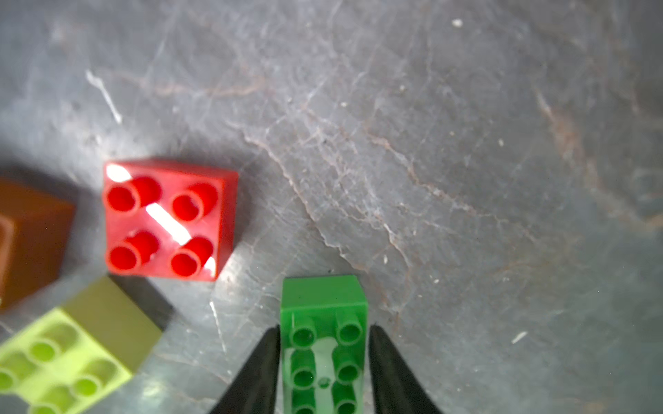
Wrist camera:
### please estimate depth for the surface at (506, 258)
0.110 m.

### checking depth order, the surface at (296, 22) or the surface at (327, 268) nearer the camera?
The surface at (296, 22).

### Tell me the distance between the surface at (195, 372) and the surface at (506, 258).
0.151 m.

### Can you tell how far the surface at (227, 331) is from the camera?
0.101 m.

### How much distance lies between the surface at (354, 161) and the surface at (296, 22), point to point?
0.048 m.

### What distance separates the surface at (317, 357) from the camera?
0.086 m.

